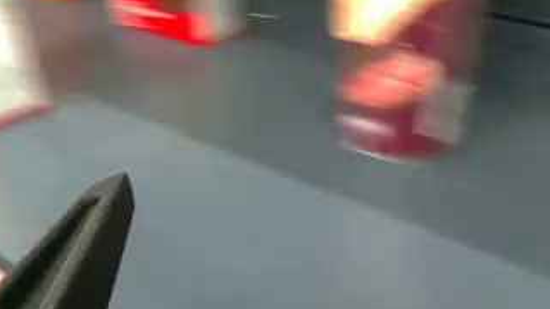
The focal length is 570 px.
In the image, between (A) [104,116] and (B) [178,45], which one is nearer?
(A) [104,116]

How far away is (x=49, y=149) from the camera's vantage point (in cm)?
33.9

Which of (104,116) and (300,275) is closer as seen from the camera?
(300,275)

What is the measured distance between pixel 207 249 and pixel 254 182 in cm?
5.4

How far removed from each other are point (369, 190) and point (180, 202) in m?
0.100

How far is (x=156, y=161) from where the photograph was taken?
32.6 cm

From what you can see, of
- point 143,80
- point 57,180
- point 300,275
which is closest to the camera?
point 300,275

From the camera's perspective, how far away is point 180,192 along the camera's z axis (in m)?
0.302

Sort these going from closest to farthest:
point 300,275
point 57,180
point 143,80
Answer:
point 300,275
point 57,180
point 143,80

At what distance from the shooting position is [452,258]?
0.842 ft

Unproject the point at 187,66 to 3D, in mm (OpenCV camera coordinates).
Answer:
(-62, -62, 418)

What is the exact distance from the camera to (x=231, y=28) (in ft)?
1.534

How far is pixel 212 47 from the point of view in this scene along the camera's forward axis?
0.443 m

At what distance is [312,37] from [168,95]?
0.128 m

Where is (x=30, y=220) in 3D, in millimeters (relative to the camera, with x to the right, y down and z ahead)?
(-122, 33, 288)

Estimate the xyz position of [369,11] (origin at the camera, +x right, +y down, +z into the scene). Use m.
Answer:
(0.047, -0.071, 0.284)

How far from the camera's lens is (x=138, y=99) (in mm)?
383

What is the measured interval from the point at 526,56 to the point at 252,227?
240 millimetres

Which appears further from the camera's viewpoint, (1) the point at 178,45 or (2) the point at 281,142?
(1) the point at 178,45

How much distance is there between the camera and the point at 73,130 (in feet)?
1.161

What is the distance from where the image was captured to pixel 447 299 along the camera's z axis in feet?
0.778

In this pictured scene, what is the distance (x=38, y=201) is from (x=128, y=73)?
14.0cm

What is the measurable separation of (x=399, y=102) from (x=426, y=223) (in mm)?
69
